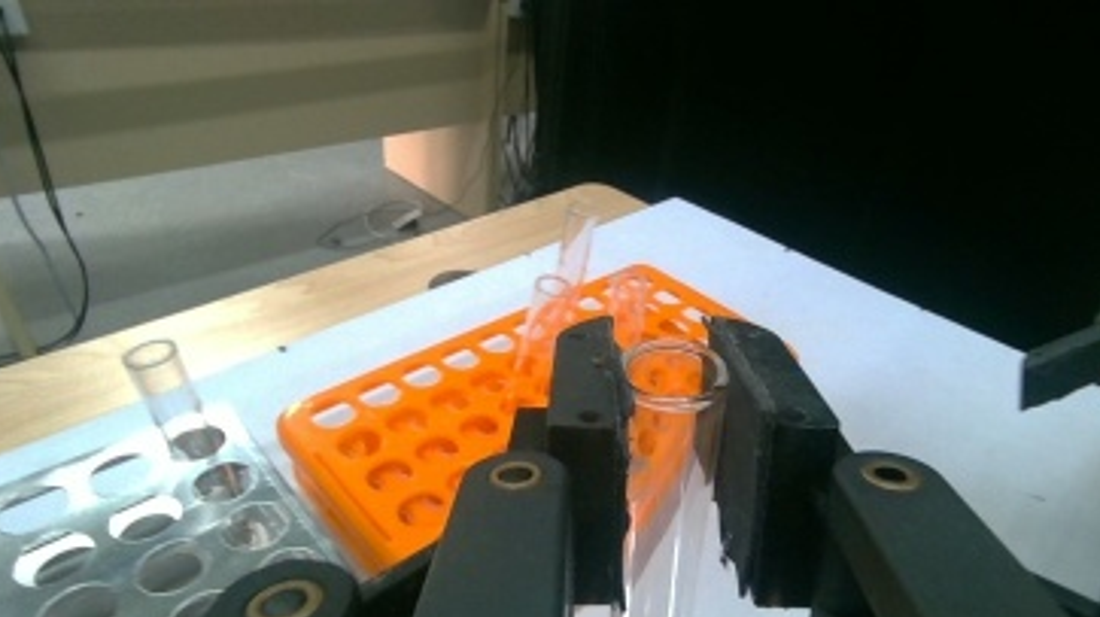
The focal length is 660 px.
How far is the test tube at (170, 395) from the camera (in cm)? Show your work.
Actual span ≈ 4.3 cm
Edge pixels: (144, 344), (203, 458)
Span in the image = √((203 − 144)² + (458 − 344)²) = 128 px
Distance = focal length × actual span / span in the image = 660 × 4.3 / 128 = 22.2 cm
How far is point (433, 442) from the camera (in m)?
0.279
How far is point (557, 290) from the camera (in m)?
0.259
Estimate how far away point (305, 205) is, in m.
2.018
